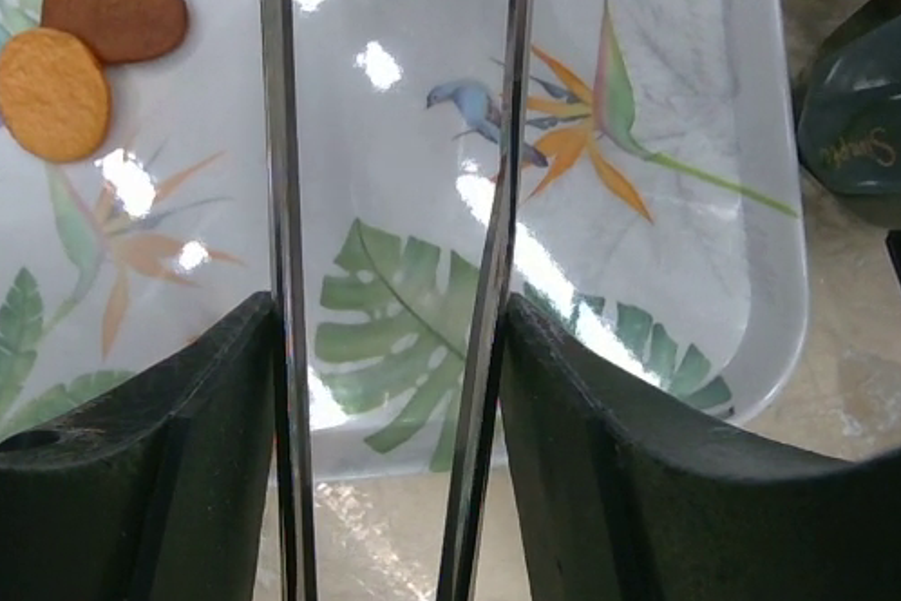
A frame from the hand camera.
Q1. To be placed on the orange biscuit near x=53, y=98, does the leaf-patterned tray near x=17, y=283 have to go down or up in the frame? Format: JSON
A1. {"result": "up"}

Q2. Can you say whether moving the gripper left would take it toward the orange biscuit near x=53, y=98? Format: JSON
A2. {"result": true}

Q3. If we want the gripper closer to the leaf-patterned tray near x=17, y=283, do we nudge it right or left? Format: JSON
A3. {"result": "left"}

